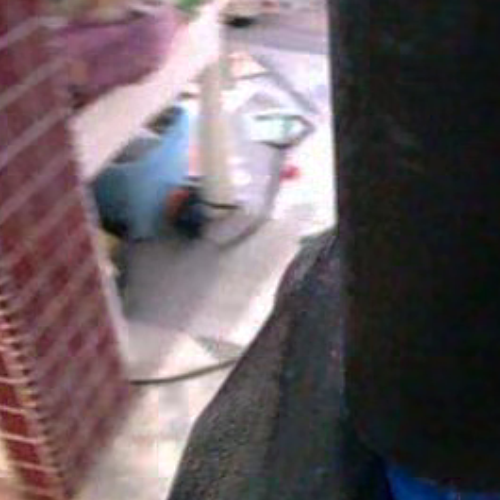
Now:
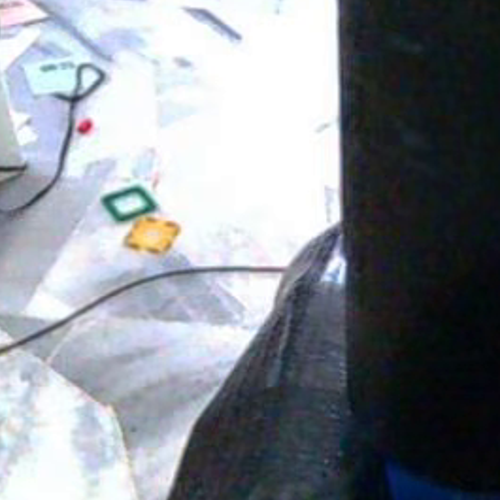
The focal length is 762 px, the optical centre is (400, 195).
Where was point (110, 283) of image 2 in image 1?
hidden
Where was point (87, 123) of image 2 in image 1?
[292, 169]
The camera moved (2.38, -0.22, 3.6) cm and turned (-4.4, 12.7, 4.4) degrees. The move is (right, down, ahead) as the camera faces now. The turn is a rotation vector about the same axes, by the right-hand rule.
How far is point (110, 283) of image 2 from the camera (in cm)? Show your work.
Match in image 1: hidden, so can't triangulate
Estimated depth ≈ 109.5 cm
